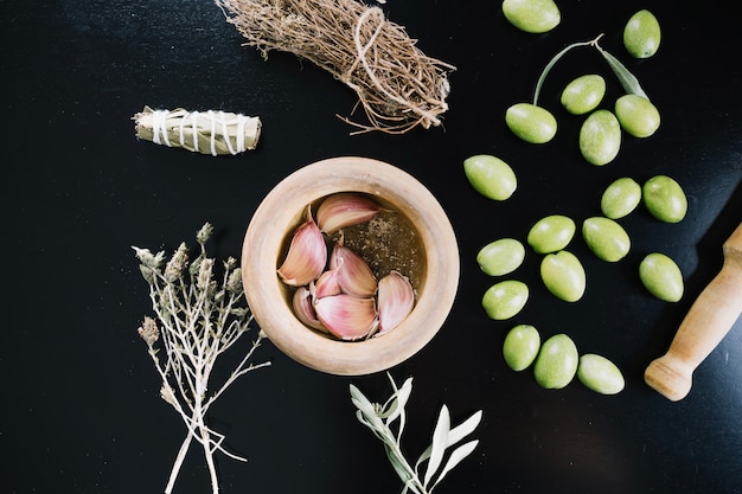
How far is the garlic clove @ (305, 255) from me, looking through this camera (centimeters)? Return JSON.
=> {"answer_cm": 52.3}
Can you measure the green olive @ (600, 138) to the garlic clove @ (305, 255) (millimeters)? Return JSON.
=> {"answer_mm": 166}
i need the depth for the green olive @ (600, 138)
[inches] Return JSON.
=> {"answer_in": 22.1}
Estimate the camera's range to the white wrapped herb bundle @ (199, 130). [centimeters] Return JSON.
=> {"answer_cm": 56.1}
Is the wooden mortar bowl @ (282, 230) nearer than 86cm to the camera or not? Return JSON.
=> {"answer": true}
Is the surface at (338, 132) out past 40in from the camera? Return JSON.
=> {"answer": false}
